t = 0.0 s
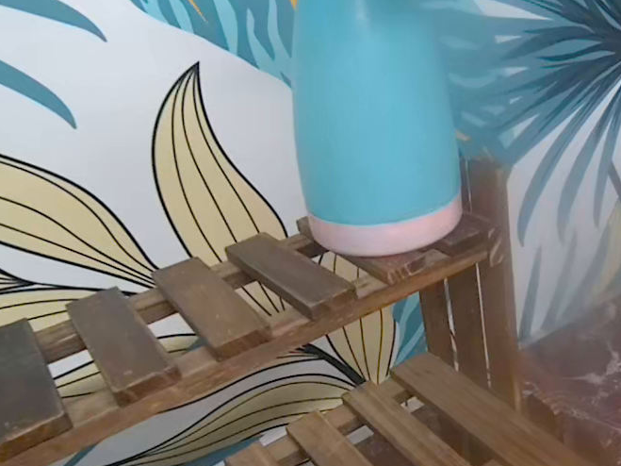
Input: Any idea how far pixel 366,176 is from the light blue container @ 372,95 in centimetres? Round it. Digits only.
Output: 3
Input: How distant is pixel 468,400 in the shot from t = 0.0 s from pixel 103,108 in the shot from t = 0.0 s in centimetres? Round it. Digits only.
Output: 32
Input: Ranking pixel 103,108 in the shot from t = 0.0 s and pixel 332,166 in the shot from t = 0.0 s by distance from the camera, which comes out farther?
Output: pixel 103,108 in the shot from t = 0.0 s
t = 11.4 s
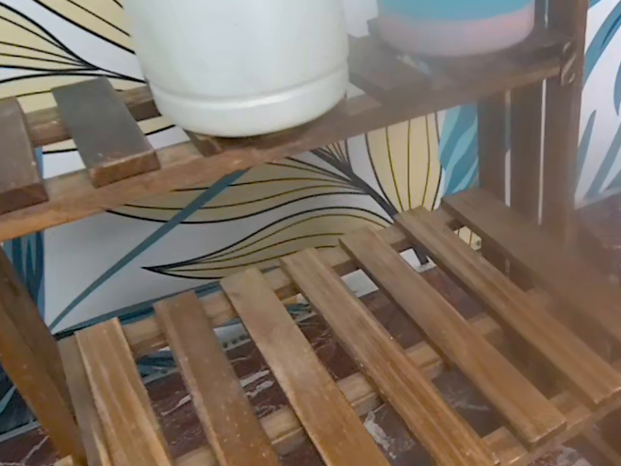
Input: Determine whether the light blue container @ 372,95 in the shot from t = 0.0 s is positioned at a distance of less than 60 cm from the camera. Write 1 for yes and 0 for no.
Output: 1
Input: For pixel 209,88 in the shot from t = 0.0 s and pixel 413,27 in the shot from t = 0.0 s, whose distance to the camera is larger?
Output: pixel 209,88 in the shot from t = 0.0 s
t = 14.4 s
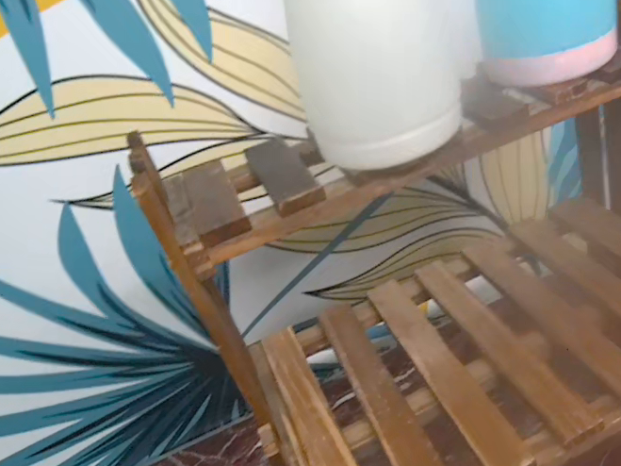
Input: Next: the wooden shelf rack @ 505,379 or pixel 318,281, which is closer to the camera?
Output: wooden shelf rack @ 505,379
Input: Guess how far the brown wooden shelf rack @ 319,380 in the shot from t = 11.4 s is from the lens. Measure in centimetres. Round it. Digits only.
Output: 33
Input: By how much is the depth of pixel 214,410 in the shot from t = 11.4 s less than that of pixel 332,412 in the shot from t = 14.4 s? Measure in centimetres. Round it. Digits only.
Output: 6
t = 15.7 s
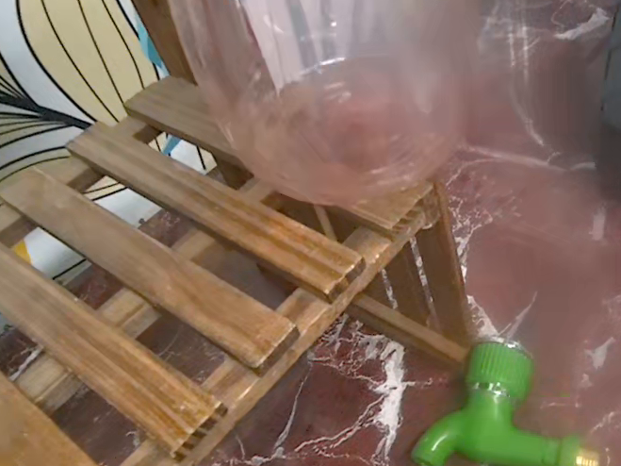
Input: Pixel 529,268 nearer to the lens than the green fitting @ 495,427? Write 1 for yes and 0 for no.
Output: 0
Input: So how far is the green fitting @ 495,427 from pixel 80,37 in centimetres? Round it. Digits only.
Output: 44
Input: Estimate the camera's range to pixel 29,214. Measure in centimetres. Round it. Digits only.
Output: 38
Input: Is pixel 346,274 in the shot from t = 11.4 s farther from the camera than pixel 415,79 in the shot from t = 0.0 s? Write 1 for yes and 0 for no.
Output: 1
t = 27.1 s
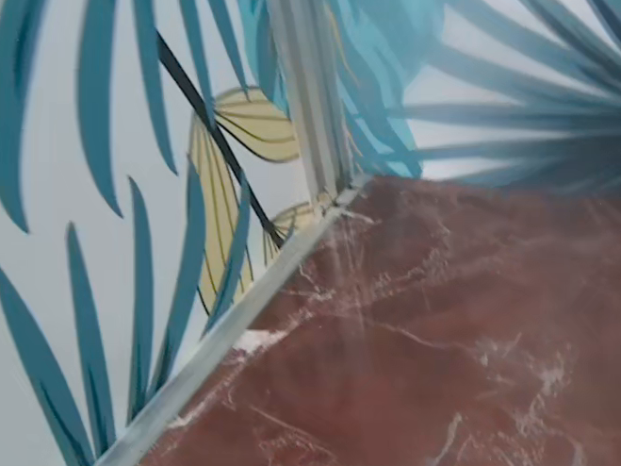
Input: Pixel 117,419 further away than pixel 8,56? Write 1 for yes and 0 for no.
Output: 1
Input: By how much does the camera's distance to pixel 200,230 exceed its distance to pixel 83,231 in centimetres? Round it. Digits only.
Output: 9
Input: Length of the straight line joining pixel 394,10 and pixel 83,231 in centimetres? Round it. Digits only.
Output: 28
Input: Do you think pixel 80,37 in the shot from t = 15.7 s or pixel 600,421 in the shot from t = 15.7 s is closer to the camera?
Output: pixel 600,421 in the shot from t = 15.7 s
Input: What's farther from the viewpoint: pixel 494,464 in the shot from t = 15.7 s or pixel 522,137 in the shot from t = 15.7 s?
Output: pixel 522,137 in the shot from t = 15.7 s
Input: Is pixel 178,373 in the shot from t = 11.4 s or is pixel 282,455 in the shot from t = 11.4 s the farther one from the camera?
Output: pixel 178,373 in the shot from t = 11.4 s
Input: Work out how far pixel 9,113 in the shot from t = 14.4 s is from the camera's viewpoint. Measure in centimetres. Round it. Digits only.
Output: 56
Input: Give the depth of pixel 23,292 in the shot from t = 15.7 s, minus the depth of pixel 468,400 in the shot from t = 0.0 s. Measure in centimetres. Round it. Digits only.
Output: -6
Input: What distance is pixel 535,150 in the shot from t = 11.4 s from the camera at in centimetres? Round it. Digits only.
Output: 39
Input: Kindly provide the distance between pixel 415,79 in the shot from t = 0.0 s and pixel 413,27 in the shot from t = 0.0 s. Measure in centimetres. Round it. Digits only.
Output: 2
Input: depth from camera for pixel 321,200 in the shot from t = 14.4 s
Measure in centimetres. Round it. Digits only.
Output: 34
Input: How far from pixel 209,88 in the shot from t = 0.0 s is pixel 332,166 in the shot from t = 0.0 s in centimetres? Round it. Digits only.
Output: 25
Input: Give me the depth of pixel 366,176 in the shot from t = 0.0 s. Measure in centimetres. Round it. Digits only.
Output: 31
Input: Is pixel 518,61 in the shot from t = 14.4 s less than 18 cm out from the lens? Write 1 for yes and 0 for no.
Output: 0
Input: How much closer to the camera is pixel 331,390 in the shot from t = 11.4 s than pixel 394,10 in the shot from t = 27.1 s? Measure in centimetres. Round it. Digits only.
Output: 20
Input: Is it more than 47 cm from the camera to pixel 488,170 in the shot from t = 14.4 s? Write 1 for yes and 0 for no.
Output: 1
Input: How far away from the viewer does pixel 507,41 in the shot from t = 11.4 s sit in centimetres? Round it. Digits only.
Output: 32
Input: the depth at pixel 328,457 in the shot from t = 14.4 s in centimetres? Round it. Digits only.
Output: 35
